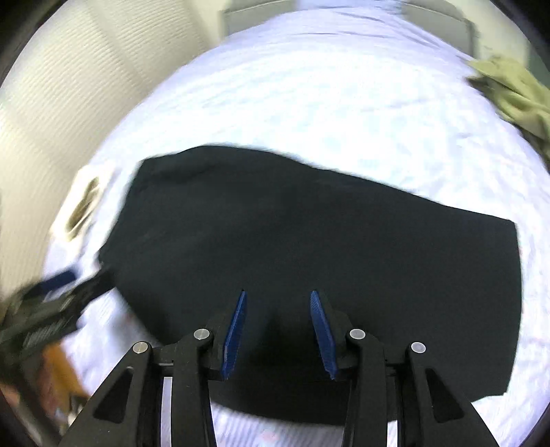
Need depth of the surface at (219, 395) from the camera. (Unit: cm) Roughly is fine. 16 centimetres
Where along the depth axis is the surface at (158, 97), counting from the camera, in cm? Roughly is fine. 60 centimetres
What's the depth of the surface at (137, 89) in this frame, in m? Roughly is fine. 1.02 metres
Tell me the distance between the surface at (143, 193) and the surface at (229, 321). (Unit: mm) 323 millimetres
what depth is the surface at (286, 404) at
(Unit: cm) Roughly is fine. 14 centimetres
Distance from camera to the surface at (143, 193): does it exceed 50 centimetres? nope
